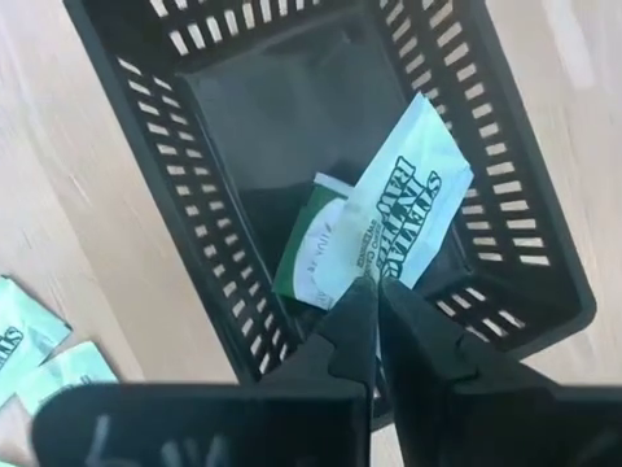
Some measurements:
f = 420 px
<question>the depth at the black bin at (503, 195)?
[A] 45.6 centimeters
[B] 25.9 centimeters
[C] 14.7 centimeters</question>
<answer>[C]</answer>
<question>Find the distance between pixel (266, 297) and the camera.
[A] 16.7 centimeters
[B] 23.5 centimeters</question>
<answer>[A]</answer>
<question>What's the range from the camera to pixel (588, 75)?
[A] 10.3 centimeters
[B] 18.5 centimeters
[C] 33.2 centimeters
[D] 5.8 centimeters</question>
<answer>[B]</answer>
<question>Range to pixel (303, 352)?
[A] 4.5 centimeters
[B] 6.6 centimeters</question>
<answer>[B]</answer>
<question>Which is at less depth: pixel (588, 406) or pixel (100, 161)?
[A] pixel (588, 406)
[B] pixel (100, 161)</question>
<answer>[A]</answer>
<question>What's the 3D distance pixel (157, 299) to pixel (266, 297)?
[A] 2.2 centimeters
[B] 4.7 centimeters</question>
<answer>[B]</answer>
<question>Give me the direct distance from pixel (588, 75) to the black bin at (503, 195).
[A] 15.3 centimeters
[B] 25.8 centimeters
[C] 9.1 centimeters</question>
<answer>[C]</answer>
